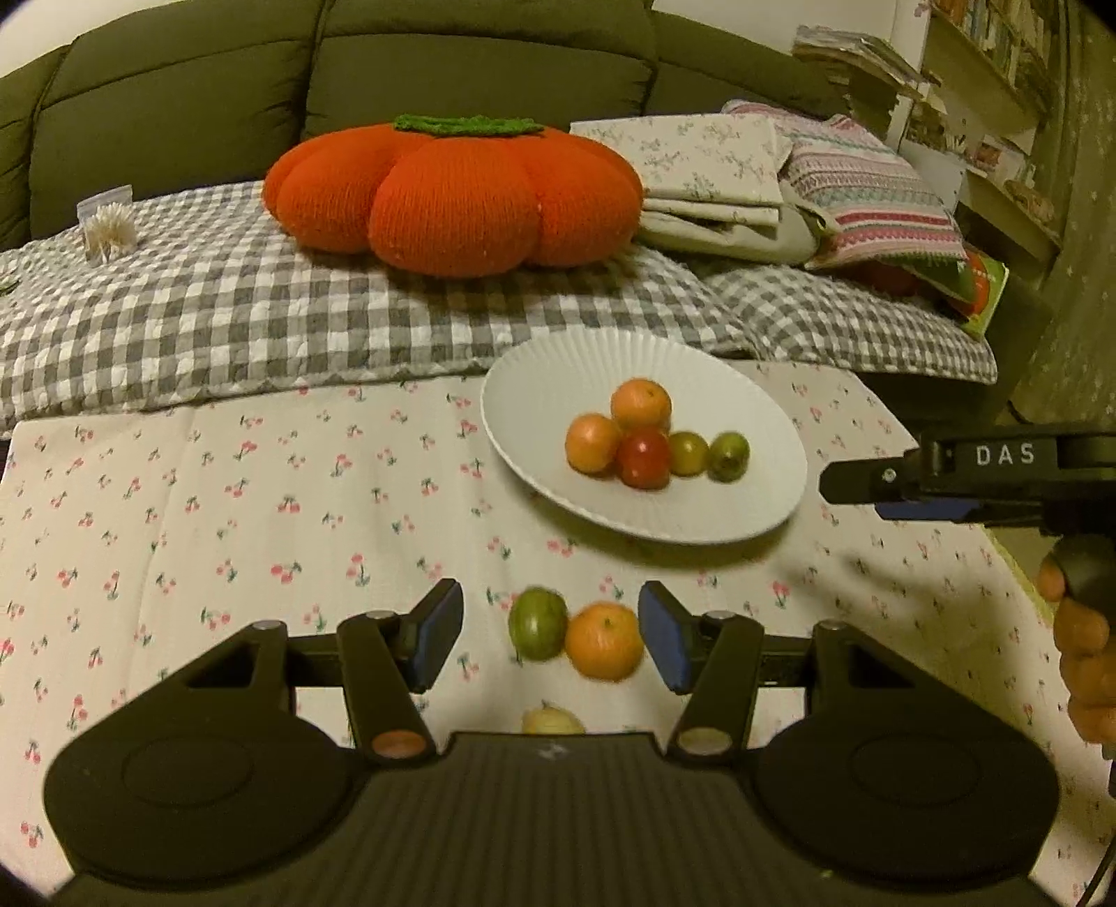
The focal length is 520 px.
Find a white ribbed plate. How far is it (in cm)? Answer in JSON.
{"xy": [531, 391], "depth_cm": 34.3}
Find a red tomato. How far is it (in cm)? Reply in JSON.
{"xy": [644, 458], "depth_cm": 30.4}
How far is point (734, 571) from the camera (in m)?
0.284
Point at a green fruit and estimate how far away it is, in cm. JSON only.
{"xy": [538, 623], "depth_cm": 22.4}
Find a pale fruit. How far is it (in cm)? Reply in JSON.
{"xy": [552, 721], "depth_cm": 19.0}
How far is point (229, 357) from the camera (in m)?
0.318
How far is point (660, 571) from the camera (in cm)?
27.7
